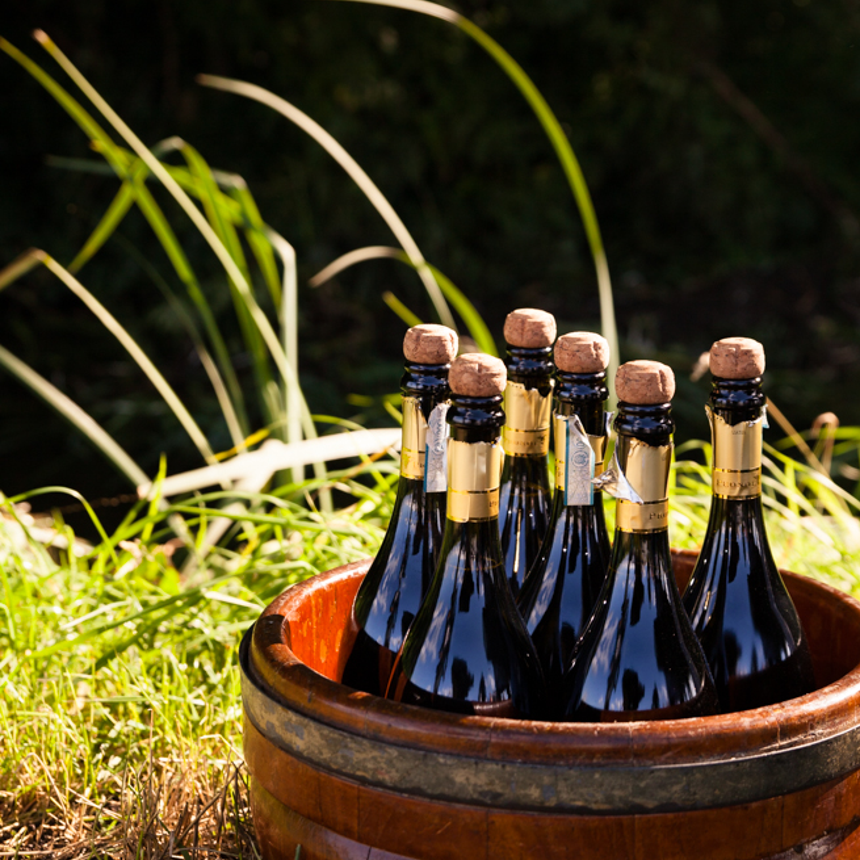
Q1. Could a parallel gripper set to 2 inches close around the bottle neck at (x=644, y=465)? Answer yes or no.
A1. Yes

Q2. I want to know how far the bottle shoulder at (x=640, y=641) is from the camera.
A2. About 36.7 inches

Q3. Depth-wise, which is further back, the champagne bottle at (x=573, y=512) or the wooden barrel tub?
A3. The champagne bottle

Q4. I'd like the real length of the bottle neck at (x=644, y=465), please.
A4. About 2.7 inches

